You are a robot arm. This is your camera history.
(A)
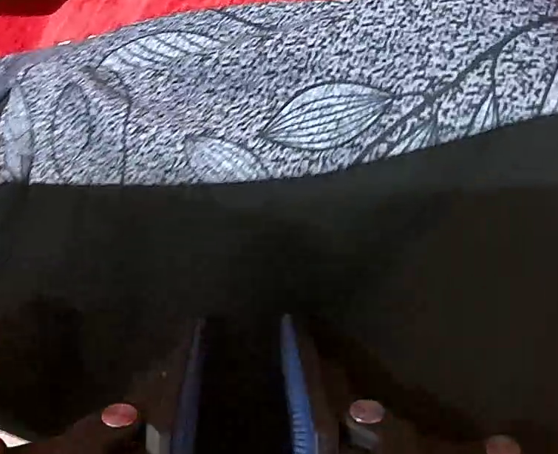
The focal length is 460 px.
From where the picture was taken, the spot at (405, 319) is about 0.120 m away.
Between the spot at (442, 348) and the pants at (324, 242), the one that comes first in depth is the spot at (442, 348).
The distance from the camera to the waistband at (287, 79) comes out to 0.148 m.
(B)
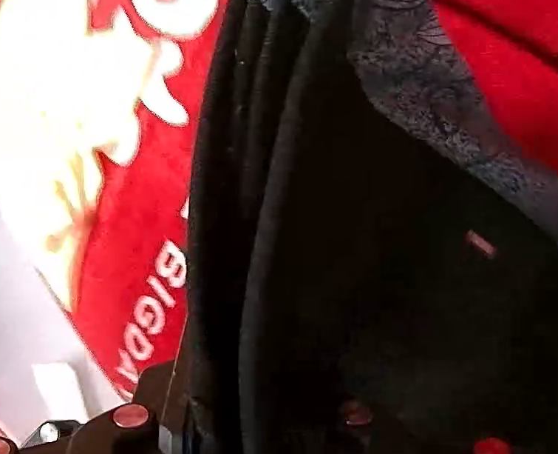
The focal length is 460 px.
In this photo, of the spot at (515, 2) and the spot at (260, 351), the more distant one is the spot at (515, 2).
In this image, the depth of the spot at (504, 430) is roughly 0.182 m.
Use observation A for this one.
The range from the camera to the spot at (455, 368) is 0.111 m.
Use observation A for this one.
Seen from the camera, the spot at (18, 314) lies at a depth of 0.171 m.
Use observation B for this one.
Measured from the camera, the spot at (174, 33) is 0.376 m away.
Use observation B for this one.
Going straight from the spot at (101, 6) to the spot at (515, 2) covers 0.426 m.
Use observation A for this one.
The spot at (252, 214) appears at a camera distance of 0.145 m.
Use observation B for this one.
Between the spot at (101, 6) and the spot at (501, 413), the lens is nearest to the spot at (501, 413).
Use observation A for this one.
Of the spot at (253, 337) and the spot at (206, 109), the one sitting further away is the spot at (206, 109).
